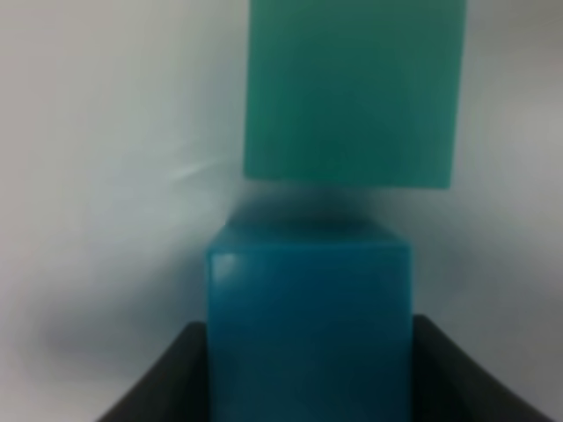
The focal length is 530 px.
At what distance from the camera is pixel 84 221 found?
0.136 m

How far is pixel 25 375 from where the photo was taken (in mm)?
138

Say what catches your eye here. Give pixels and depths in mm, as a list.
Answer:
- sky-blue cube (309, 324): 102 mm

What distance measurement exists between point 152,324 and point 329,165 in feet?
0.218

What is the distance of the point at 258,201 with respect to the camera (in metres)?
0.134

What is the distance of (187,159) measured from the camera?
5.30 inches

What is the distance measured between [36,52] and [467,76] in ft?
0.351

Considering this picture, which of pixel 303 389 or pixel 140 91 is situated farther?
pixel 140 91

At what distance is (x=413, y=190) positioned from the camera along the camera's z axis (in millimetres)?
136

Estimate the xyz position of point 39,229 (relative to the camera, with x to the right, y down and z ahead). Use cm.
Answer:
(-6.1, 0.4, 13.6)

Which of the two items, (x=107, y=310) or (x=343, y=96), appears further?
(x=107, y=310)

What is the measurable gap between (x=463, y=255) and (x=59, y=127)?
10.8 centimetres

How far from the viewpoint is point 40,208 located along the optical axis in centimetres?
13.6

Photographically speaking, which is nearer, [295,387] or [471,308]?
[295,387]

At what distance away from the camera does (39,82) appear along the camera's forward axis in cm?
13.2

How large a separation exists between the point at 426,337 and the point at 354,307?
0.015 m

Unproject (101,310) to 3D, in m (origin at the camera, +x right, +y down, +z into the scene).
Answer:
(-0.046, 0.025, 0.138)

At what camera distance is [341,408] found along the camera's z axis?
0.341 ft
